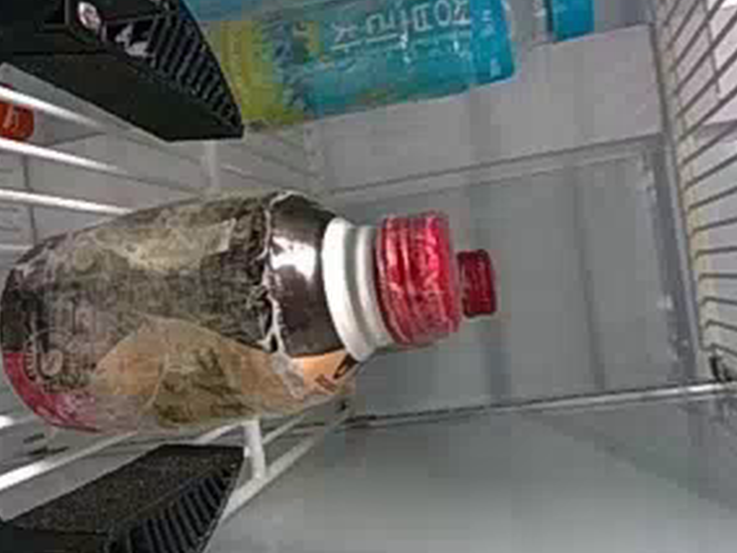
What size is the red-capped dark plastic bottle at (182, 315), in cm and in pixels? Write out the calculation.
Real span ≈ 21.2 cm
Edge pixels: (1, 345), (490, 267)
Span in pixels = √((490 - 1)² + (345 - 267)²) = 495 px
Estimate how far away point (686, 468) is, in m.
0.26
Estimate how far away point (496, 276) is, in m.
0.46
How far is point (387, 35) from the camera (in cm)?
28.2
